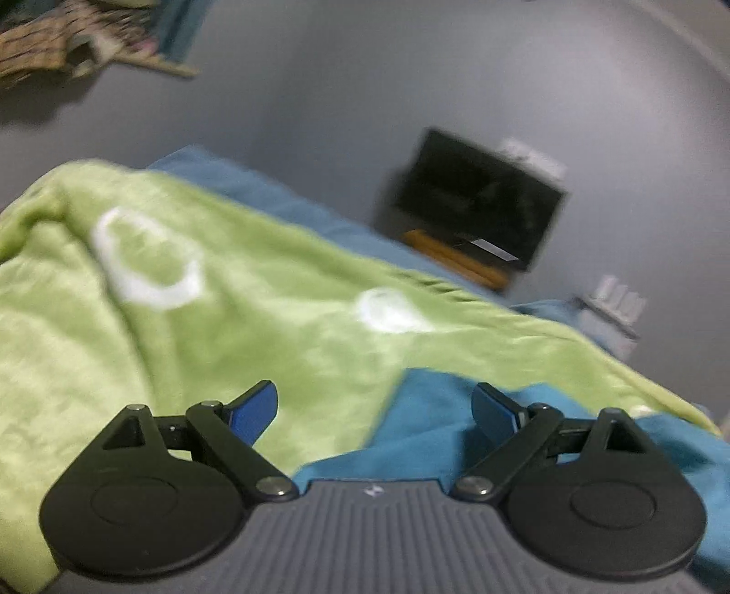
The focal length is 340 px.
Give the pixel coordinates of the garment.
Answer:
(429, 425)

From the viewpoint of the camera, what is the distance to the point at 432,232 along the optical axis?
174.6cm

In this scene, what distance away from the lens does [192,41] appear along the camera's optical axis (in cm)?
108.4

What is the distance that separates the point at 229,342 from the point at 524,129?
6.235ft

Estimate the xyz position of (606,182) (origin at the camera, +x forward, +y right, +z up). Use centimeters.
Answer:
(146.1, 131.3, 69.7)

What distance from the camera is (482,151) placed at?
1512 millimetres

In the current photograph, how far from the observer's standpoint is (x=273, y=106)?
1.901 m

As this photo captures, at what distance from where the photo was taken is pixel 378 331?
1.288 ft

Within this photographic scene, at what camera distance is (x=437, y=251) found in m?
1.541

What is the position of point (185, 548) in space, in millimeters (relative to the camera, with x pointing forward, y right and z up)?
(39, -31, -40)

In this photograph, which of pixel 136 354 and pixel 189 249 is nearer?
pixel 136 354

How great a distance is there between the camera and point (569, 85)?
1.380 metres

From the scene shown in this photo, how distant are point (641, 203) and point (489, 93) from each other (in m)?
1.076

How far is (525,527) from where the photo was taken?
0.153 feet

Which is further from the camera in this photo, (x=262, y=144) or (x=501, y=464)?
(x=262, y=144)

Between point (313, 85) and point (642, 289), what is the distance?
2.360 metres

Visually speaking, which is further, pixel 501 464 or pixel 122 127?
pixel 122 127

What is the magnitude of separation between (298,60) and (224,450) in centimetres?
242.0

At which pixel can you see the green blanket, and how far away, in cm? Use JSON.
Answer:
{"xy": [183, 347], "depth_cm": 21.5}
